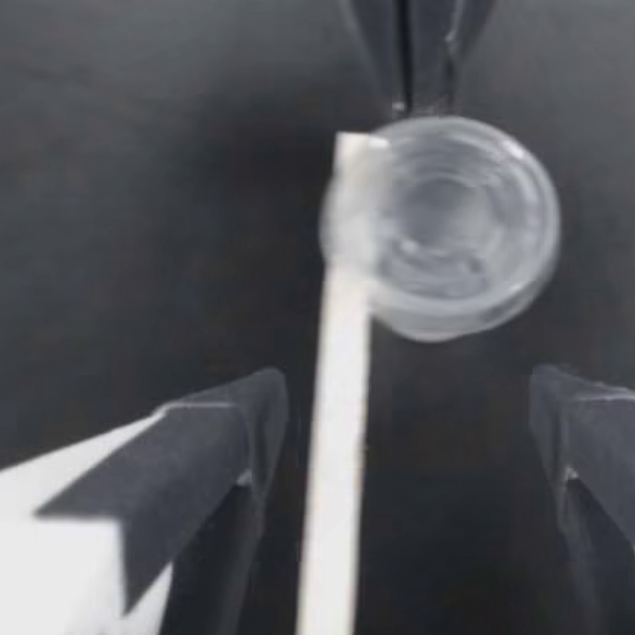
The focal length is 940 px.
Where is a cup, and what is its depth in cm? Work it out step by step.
Position in the image: (444, 228)
Edge pixels: (362, 162), (534, 299)
Apparent size = sqrt((534 - 362)**2 + (299 - 162)**2) = 220 px
True size ~ 4.4 cm
Distance = focal length * true size / apparent size = 940 * 4.4 / 220 = 18.8 cm
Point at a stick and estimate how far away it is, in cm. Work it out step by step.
Position in the image: (337, 439)
Edge pixels: (309, 467), (361, 471)
Apparent size = sqrt((361 - 309)**2 + (471 - 467)**2) = 52 px
True size ~ 1.1 cm
Distance = focal length * true size / apparent size = 940 * 1.1 / 52 = 19.9 cm
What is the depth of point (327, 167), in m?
0.226
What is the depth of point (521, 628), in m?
0.191
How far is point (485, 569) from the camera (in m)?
0.194
